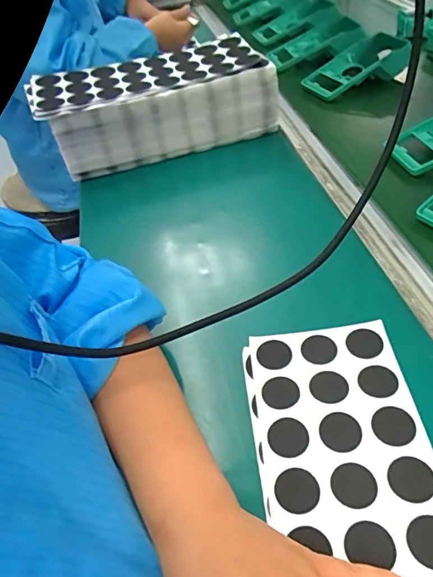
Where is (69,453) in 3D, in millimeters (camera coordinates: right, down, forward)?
(-80, 89, 242)

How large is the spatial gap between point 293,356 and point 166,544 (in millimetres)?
179

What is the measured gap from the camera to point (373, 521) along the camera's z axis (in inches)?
11.15

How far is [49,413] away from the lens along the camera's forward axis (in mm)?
237

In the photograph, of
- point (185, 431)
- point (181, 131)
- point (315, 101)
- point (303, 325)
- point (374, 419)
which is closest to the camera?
point (185, 431)

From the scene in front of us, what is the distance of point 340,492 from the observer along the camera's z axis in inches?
11.70

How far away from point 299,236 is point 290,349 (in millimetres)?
188

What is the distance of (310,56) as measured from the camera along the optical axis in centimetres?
86.5

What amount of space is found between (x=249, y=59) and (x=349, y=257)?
322 mm

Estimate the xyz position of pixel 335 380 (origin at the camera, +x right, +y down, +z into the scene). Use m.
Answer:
(0.095, 0.073, 0.355)

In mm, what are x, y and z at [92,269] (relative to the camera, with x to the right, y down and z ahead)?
(-92, -14, 333)

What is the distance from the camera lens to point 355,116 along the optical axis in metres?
0.692

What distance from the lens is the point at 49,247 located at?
1.029ft

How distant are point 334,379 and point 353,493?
0.288ft

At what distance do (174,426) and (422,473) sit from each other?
16.9 cm

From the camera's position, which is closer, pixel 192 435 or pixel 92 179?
pixel 192 435

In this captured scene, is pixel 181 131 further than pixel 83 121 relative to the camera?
Yes

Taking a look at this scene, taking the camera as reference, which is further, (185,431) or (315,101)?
(315,101)

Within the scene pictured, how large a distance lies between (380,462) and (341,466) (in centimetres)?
2.7

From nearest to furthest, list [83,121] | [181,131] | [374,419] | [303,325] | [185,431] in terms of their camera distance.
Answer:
1. [185,431]
2. [374,419]
3. [303,325]
4. [83,121]
5. [181,131]

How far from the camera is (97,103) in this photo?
551 millimetres

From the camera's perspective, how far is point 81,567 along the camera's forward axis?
0.222 m

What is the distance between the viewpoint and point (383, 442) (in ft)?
1.040
